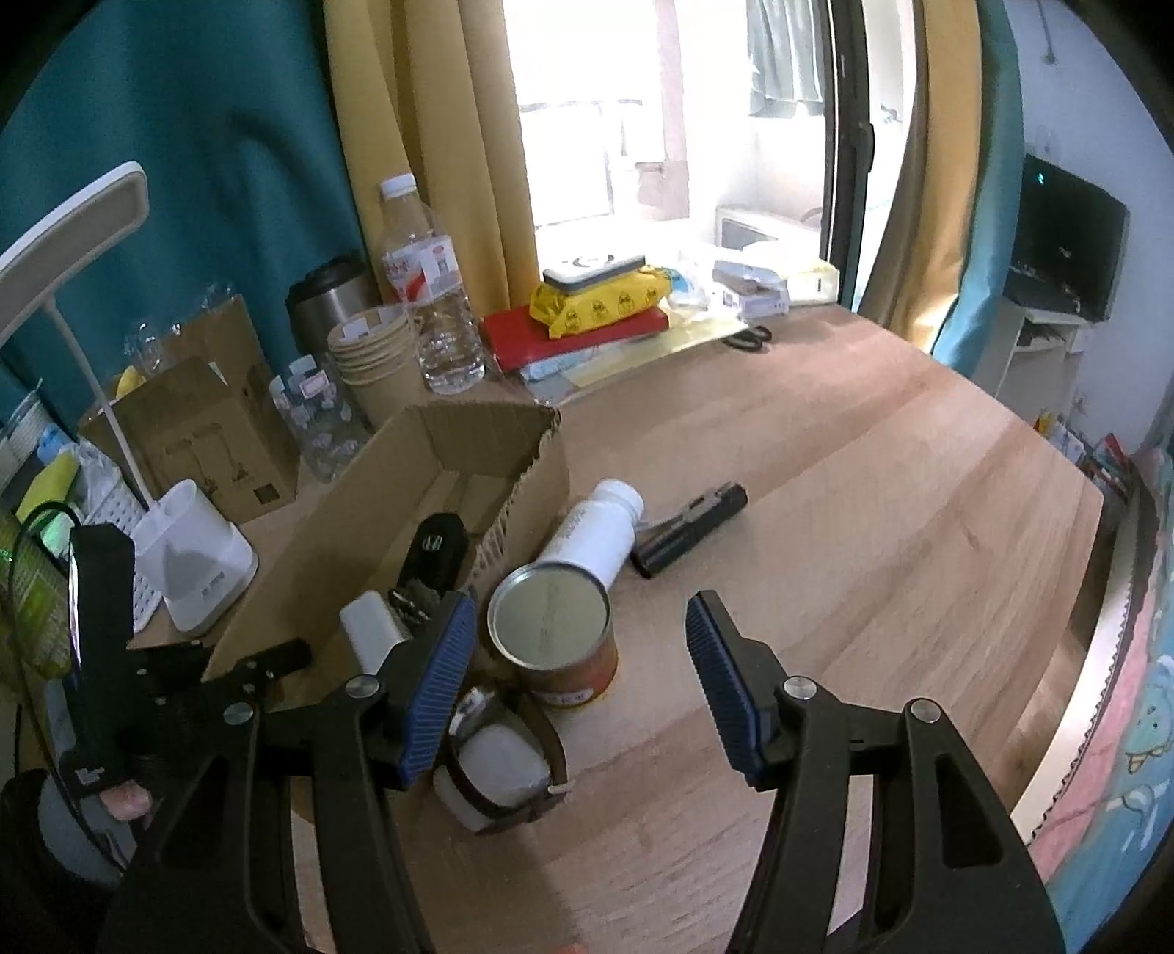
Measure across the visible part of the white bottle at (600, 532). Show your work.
Real size: about 4.1 cm
Edges: (568, 515), (631, 549)
Size in pixels = sqrt((631 - 568)^2 + (549 - 515)^2) = 72 px
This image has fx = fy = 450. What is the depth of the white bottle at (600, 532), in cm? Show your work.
Distance from the camera = focal length * real size / size in pixels = 450 * 4.1 / 72 = 25.6 cm
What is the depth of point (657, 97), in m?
1.59
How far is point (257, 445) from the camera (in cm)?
31.1
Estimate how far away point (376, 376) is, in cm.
33.0
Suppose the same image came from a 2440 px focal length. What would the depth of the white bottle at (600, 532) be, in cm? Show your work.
Distance from the camera = focal length * real size / size in pixels = 2440 * 4.1 / 72 = 138.9 cm
